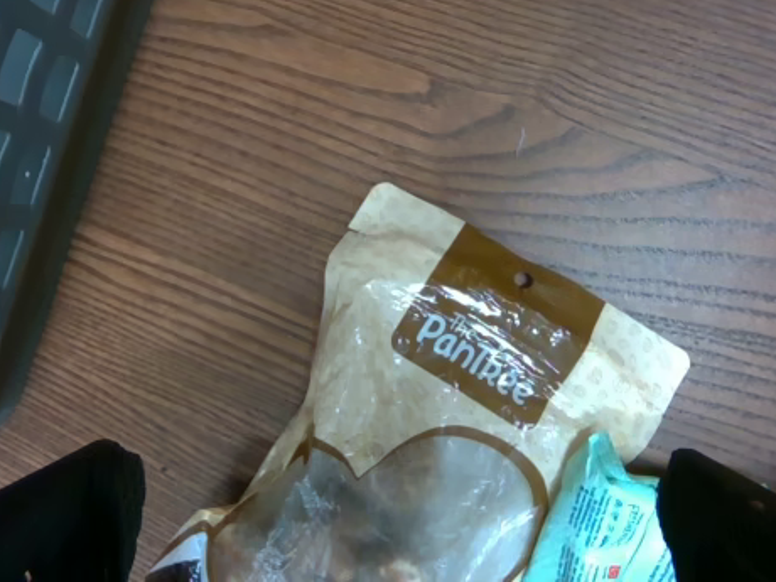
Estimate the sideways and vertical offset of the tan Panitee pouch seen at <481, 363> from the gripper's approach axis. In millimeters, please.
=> Move 36 mm right and 56 mm down.
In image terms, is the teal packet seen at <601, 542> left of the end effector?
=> Nope
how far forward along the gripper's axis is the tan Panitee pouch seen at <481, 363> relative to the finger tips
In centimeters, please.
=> 11.4 cm more.
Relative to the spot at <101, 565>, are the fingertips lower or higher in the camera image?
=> The fingertips are higher in the camera image.
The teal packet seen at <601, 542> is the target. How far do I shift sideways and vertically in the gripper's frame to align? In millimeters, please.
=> You'd move 78 mm right and 107 mm down.
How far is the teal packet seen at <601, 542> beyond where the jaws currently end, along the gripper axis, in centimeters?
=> Around 7.0 cm to go.
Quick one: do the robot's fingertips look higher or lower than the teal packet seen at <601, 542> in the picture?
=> In the picture, the robot's fingertips appear higher than the teal packet seen at <601, 542>.
